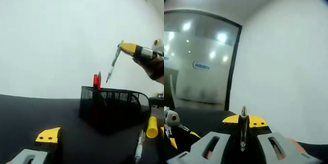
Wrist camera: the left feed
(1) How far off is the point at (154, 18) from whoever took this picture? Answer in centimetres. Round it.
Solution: 104 cm
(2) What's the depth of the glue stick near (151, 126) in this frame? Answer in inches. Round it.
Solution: 7 in
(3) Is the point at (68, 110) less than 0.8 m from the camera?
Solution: yes
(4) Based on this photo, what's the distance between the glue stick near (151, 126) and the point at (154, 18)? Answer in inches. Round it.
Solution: 67 in
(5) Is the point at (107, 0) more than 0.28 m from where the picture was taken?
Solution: yes
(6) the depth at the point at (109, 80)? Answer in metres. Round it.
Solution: 0.73 m
